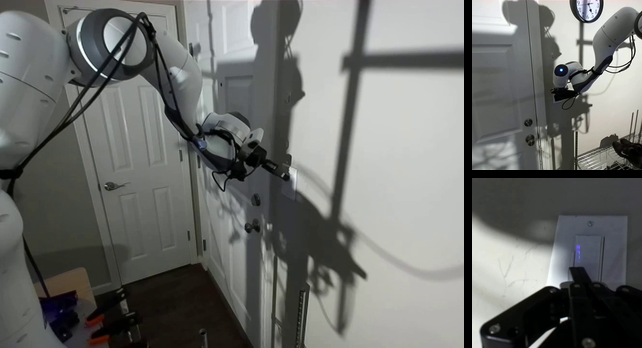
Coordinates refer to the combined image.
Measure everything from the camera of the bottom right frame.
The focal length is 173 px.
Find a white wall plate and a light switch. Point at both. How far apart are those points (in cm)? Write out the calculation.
White wall plate: pixel (614, 249), depth ≈ 18.7 cm
Light switch: pixel (589, 251), depth ≈ 19.3 cm
Offset across the image ≈ 2.6 cm
Depth offset = 19.3 − 18.7 = 0.6 cm
Total distance = √(offset across the image² + depth offset²) = √(2.6² + 0.6²) = 2.7 cm
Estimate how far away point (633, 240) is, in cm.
18.7
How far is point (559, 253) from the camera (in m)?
0.20
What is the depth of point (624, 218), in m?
0.20
